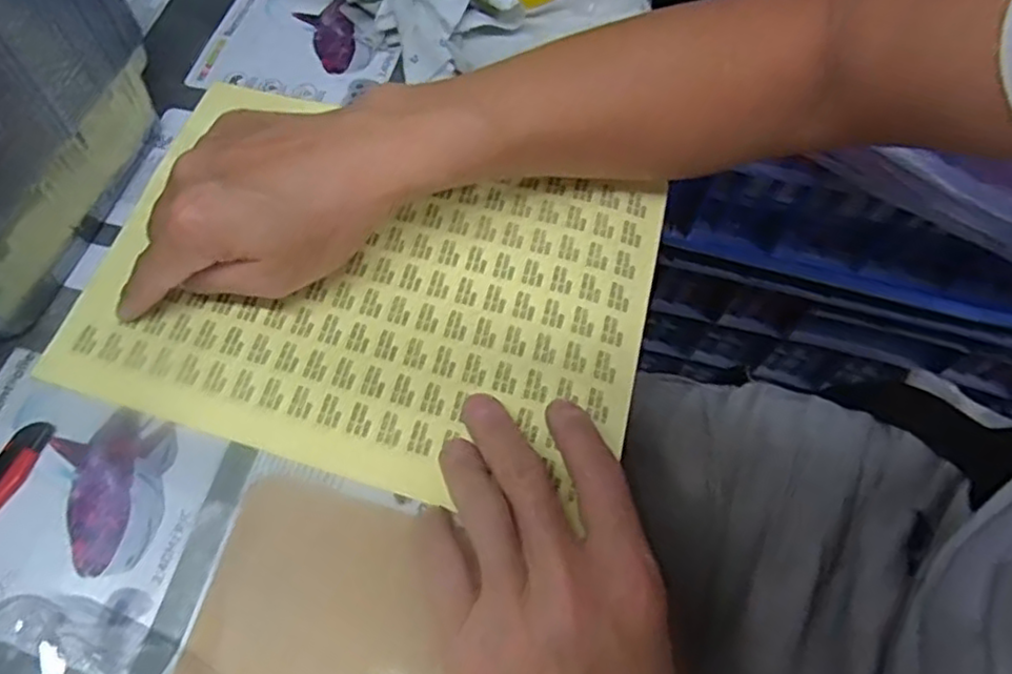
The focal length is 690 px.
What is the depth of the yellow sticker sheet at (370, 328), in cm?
36.7
